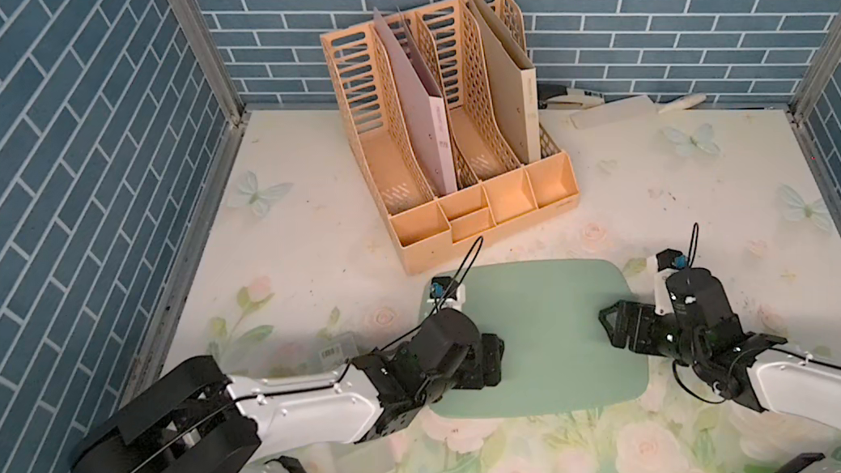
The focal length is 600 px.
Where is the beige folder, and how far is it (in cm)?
(516, 81), 88.0 cm
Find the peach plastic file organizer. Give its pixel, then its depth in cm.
(439, 99), 82.4 cm
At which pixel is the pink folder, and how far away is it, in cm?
(426, 108), 83.1 cm
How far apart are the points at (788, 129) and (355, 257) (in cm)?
89.1
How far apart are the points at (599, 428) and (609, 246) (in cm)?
30.1
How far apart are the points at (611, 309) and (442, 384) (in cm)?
27.8
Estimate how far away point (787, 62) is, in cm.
119.7
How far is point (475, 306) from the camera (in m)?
0.953
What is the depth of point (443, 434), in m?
0.830
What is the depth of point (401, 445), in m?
0.821
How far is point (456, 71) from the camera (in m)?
1.141
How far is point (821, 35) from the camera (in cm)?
114.4
